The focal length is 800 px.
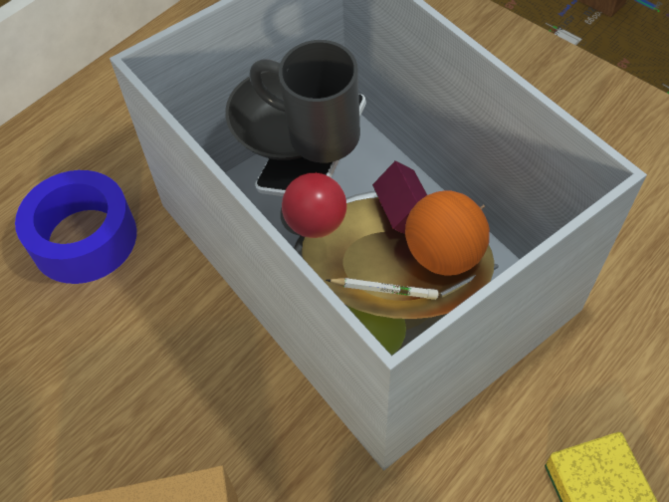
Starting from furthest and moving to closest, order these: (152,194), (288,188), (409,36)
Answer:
(152,194), (409,36), (288,188)

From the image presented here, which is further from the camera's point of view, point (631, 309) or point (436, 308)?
point (631, 309)

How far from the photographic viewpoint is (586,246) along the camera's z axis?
64.3cm

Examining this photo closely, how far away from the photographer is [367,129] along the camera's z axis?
3.057 feet

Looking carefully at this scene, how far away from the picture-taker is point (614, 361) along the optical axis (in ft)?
2.518

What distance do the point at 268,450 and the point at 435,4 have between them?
630 mm

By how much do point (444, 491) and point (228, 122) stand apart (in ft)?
1.271

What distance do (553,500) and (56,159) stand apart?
649 millimetres

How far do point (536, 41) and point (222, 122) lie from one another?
429 mm

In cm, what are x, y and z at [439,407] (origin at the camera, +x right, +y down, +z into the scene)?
(9.1, 13.6, 69.2)

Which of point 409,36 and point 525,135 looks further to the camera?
point 409,36

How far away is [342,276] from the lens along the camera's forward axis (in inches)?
28.95

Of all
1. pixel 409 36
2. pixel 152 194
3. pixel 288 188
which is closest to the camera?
pixel 288 188

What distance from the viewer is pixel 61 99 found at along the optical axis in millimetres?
977

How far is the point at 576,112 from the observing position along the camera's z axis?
941mm

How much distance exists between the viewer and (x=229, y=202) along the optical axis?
2.090 feet

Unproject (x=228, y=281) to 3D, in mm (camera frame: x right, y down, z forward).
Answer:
(-109, 31, 819)

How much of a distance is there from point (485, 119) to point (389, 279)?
6.84 inches

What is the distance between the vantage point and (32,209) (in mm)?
828

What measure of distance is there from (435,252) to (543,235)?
0.432 ft

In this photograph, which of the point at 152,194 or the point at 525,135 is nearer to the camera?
the point at 525,135

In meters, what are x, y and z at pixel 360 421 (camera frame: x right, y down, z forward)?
(0.023, 0.147, 0.685)

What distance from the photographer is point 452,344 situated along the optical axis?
585mm
